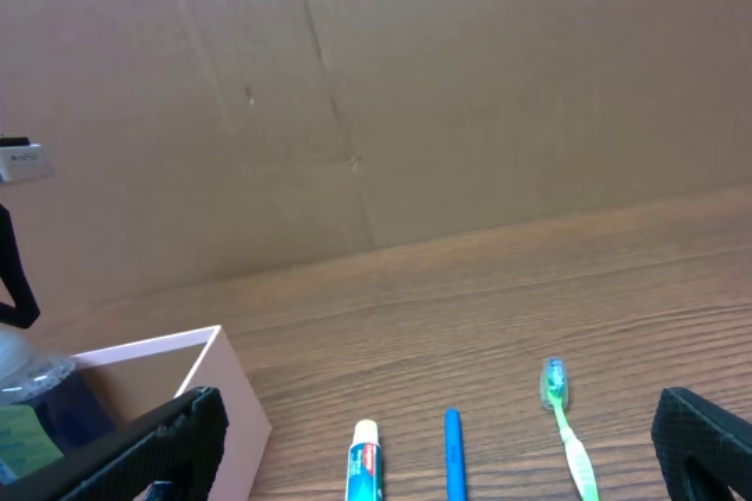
Operator: If the toothpaste tube at (364,454) slid straight away from the gripper, which way would it move across this image, left or right?
Robot: left
Operator: Suppose the toothpaste tube at (364,454) and the green toothbrush at (553,382) switched positions. On which side of the toothpaste tube at (364,454) would the green toothbrush at (553,382) then be, right or left?
Robot: left
